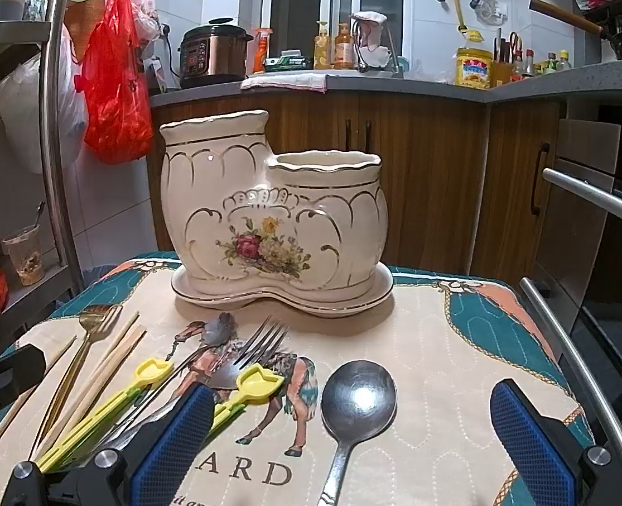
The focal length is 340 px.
camera range to the spot at 369,332 (millimeters) = 239
the spot at 202,396/the spot at 535,367 farther from lens = spot at 535,367
range the spot at 369,332 to the spot at 535,367 (millimeters) = 123
